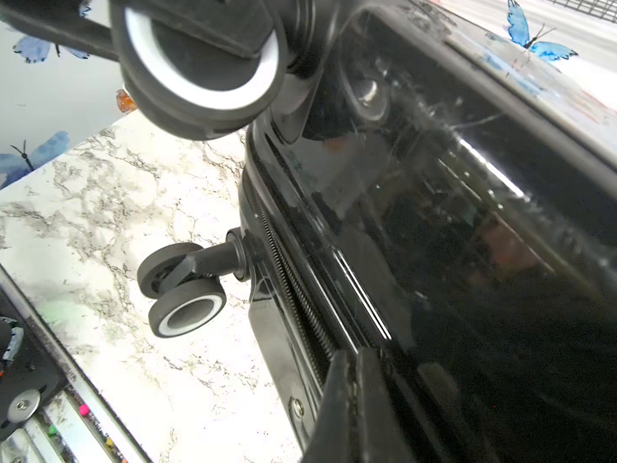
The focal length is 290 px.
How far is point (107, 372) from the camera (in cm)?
35.4
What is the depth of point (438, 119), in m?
0.081
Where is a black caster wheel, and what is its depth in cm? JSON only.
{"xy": [187, 305], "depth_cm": 20.7}
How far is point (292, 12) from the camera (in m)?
0.097
